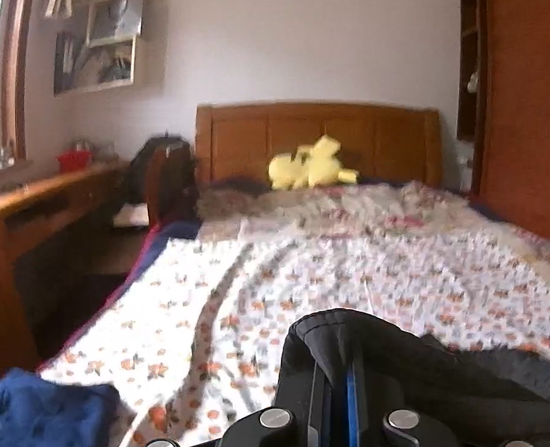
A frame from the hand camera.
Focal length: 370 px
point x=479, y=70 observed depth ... 1.7 metres
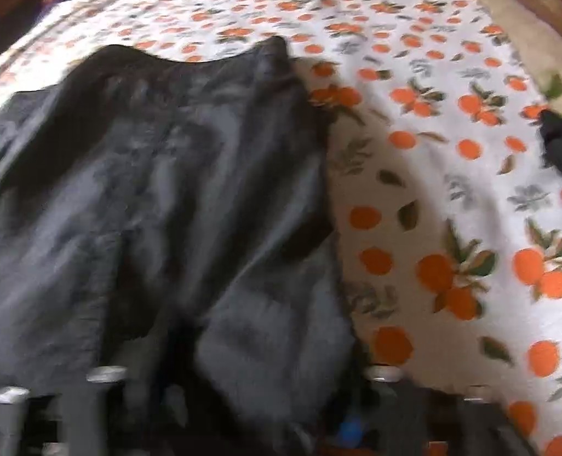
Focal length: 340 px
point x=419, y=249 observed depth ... 0.2 metres
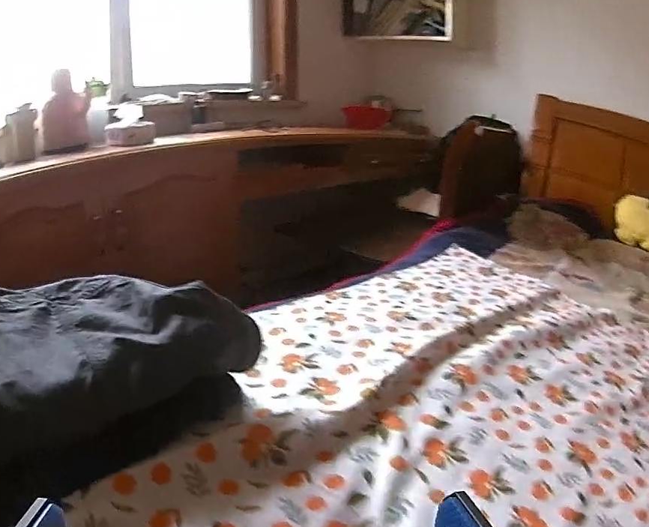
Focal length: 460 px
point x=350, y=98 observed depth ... 2.2 metres
